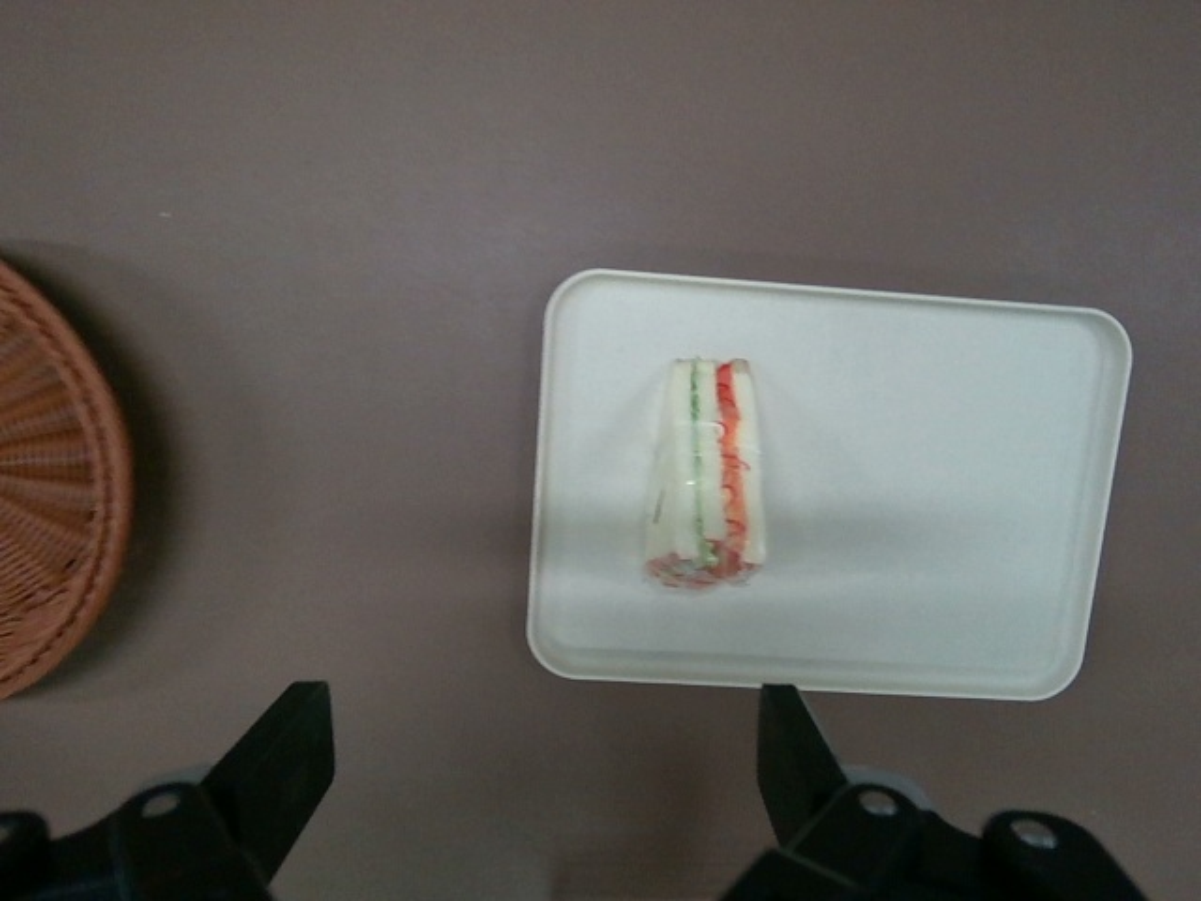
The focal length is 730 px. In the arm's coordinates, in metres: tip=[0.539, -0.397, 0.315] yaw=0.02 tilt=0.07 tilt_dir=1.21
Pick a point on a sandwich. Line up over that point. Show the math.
Sandwich: pixel (702, 473)
Going straight down, the gripper lands at: (572, 490)
Gap right in the image: about 0.073 m
Gap up in the image: about 0.019 m
Image right, in the arm's axes = (cos(yaw), sin(yaw)) = (cos(0.02), sin(0.02)) = (1.000, 0.020)
Image up, in the arm's axes = (-sin(yaw), cos(yaw)) = (-0.020, 1.000)
Move = gap right * image right + gap up * image up = 0.073 * (1.000, 0.020) + 0.019 * (-0.020, 1.000) = (0.073, 0.020) m
Goal = tip + move = (0.539, -0.397) + (0.073, 0.020) = (0.612, -0.377) m
Distance to move = sqrt(0.073^2 + 0.020^2) = 0.076 m
Lined up already (within 0.02 m)? 0.076 >= 0.02, so no
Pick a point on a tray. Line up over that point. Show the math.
Tray: pixel (937, 488)
Going straight down, the gripper lands at: (572, 490)
Gap right in the image: about 0.243 m
Gap up in the image: about -0.004 m
Image right, in the arm's axes = (cos(yaw), sin(yaw)) = (cos(0.02), sin(0.02)) = (1.000, 0.020)
Image up, in the arm's axes = (-sin(yaw), cos(yaw)) = (-0.020, 1.000)
Move = gap right * image right + gap up * image up = 0.243 * (1.000, 0.020) + (-0.004) * (-0.020, 1.000) = (0.243, 0.001) m
Goal = tip + move = (0.539, -0.397) + (0.243, 0.001) = (0.782, -0.396) m
Distance to move = sqrt(0.243^2 + 0.001^2) = 0.243 m
Lined up already (within 0.02 m)? 0.243 >= 0.02, so no
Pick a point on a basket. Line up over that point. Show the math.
Basket: pixel (45, 488)
Going straight down, the gripper lands at: (572, 490)
Gap right in the image: about -0.329 m
Gap up in the image: about 0.010 m
Image right, in the arm's axes = (cos(yaw), sin(yaw)) = (cos(0.02), sin(0.02)) = (1.000, 0.020)
Image up, in the arm's axes = (-sin(yaw), cos(yaw)) = (-0.020, 1.000)
Move = gap right * image right + gap up * image up = -0.329 * (1.000, 0.020) + 0.010 * (-0.020, 1.000) = (-0.329, 0.003) m
Goal = tip + move = (0.539, -0.397) + (-0.329, 0.003) = (0.210, -0.394) m
Distance to move = sqrt((-0.329)^2 + 0.003^2) = 0.329 m
Lined up already (within 0.02 m)? 0.329 >= 0.02, so no
